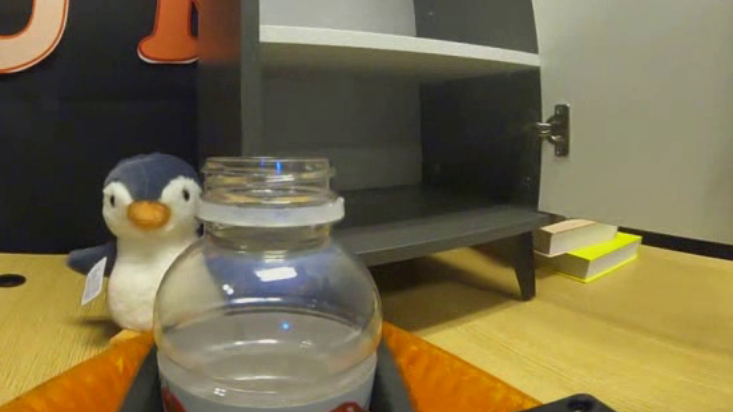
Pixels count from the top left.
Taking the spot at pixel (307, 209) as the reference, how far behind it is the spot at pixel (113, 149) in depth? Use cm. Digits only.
49.9
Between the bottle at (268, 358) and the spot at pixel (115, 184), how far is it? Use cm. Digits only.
32.2
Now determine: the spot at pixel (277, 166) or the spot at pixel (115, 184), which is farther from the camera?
spot at pixel (115, 184)
